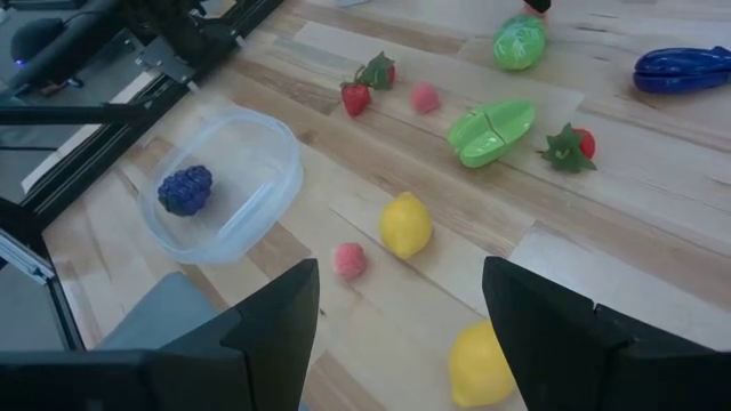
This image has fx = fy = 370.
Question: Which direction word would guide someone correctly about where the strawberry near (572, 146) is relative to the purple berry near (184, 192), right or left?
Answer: Right.

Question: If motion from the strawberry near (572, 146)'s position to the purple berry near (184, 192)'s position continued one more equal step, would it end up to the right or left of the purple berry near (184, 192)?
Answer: Left.

